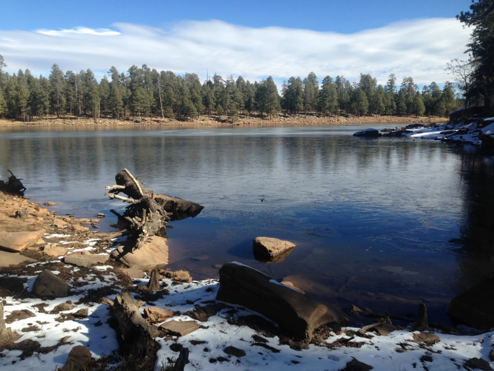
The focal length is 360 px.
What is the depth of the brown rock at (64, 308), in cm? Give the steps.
Opposite edges: (50, 313), (74, 306)
Real span ≈ 39.2 cm
Span in the image = √((74 − 50)² + (313 − 306)²) = 25 px
Depth = focal length × real span ÷ span in the image = 360 × 39.2 ÷ 25 = 564.5 cm
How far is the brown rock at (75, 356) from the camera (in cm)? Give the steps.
Opposite edges: (86, 346), (63, 370)
Real span ≈ 39.7 cm
Span in the image = √((86 − 63)² + (370 − 346)²) = 33 px
Depth = focal length × real span ÷ span in the image = 360 × 39.7 ÷ 33 = 433.1 cm
